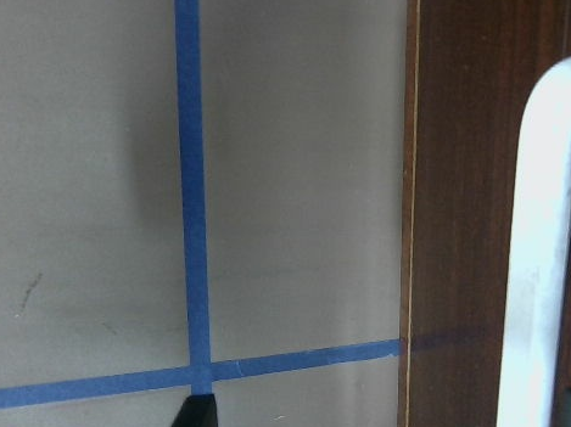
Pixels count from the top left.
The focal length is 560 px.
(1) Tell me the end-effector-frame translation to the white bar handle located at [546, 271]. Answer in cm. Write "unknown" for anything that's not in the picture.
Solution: 3.6 centimetres to the right, then 4.4 centimetres up, then 2.1 centimetres back
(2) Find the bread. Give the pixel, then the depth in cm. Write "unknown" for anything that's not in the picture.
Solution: unknown
